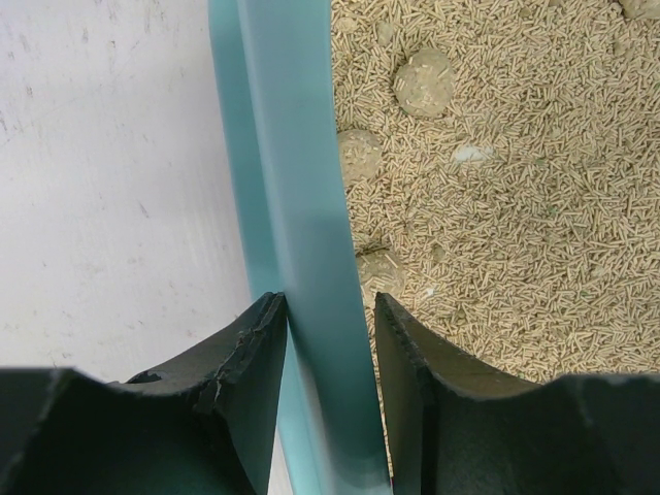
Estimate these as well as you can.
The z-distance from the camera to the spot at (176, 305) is 27 cm.
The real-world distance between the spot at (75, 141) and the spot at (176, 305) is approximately 12 cm.
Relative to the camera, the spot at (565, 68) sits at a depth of 22 cm.
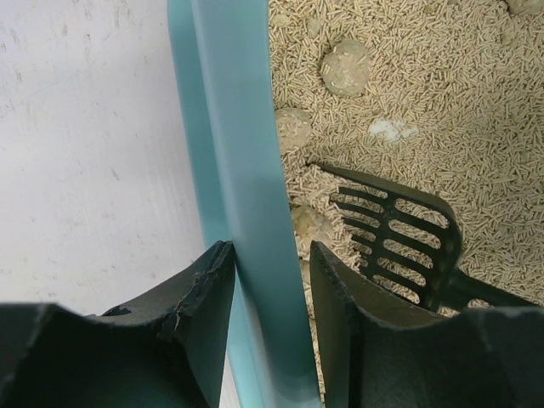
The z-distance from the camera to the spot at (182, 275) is 10 cm.
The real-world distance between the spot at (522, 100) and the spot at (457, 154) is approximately 6 cm.
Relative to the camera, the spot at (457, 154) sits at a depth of 24 cm.
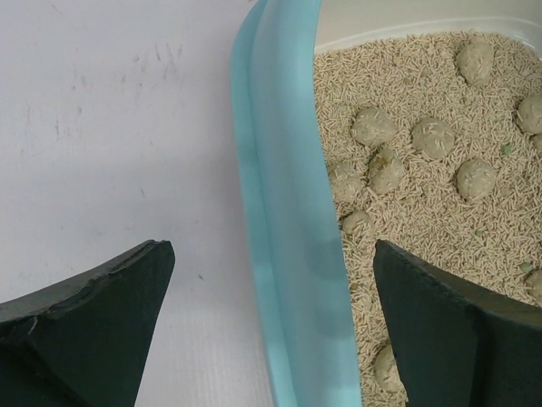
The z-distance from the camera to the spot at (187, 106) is 32 cm.
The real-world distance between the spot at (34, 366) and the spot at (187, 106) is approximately 28 cm.
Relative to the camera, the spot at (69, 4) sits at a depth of 32 cm.
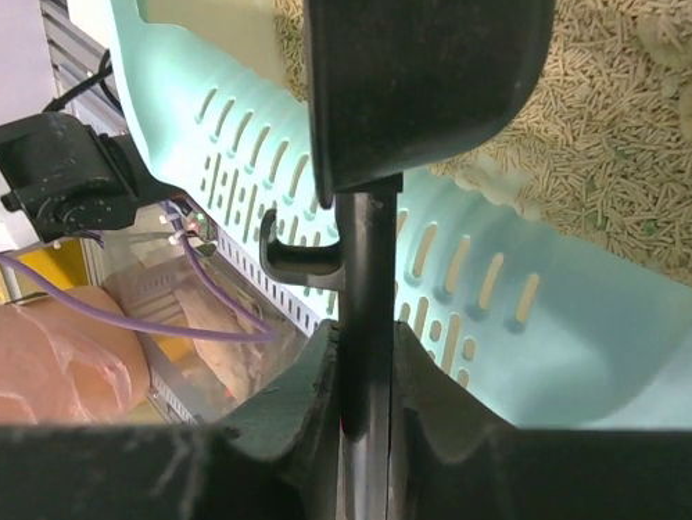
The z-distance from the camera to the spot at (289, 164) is 22 cm.
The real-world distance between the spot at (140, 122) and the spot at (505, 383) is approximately 21 cm.
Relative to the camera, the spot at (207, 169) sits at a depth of 26 cm.
